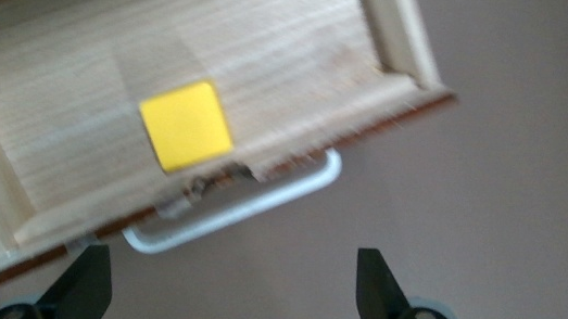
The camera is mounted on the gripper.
In standard image coordinates, where y grows downward, which of the yellow block @ 184,117 or the white handle has the smaller y value?
=> The yellow block
For someone facing the lens head-on, which arm, right or left, would have to reach across their body to touch the white handle?
=> Left
Which half of the frame is the worse place to drop a tool that must not touch the yellow block @ 184,117, left or right?
=> Left
